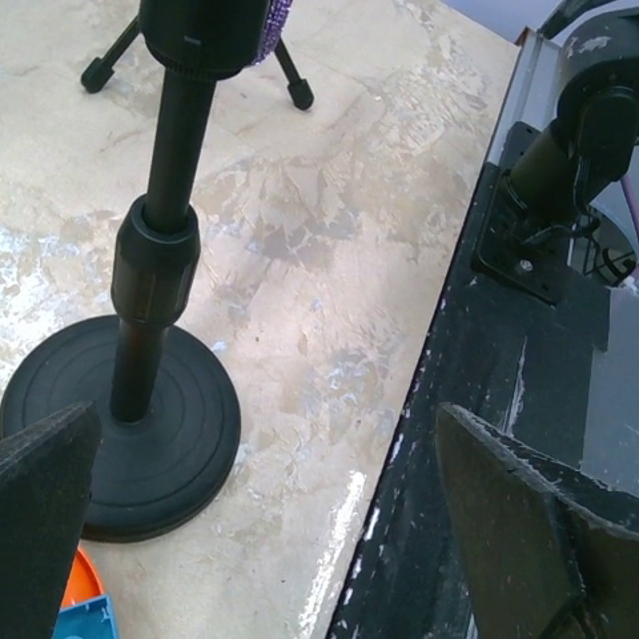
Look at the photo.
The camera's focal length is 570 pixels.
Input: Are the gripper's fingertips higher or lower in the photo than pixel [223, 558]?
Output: In the photo, the gripper's fingertips appear higher than pixel [223, 558].
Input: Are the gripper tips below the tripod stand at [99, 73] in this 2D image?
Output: Yes.
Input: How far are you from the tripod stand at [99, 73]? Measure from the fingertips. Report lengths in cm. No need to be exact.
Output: Estimated at 32 cm.
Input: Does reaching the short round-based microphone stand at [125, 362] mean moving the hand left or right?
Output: left
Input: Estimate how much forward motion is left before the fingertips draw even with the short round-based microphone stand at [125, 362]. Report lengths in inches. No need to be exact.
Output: I'd say 2 in.
